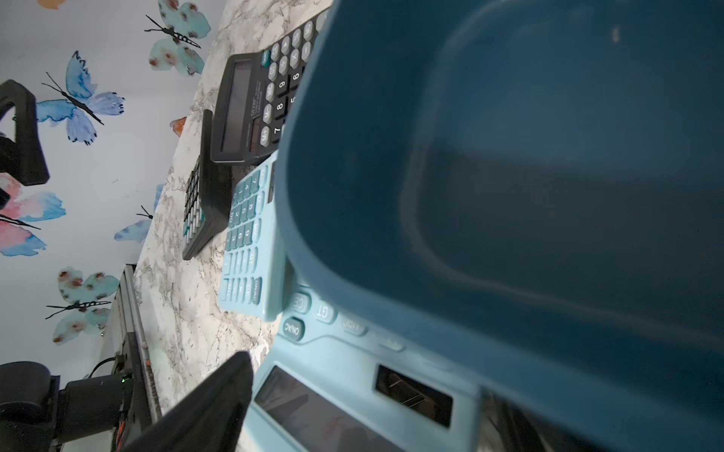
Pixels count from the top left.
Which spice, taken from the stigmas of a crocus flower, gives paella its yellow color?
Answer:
Saffron
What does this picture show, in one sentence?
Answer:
It shows a blue-teal plastic container held close to the camera above a marble-patterned surface with several calculators on it, near a wall with butterfly decorations.
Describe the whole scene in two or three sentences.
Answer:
A large dark blue-teal plastic container fills the right side of the view, very close to the camera. Beside and beneath it, several light blue and dark calculators lie on a white marble-patterned surface. Behind them is a pale wall decorated with colorful butterflies, with some black equipment at the left edge.
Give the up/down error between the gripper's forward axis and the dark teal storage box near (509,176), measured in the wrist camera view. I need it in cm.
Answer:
Up by 6 centimeters
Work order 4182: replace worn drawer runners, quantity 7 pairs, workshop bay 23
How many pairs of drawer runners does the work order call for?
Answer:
7 pairs
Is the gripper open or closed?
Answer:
The gripper's state can't be clearly determined from this view.
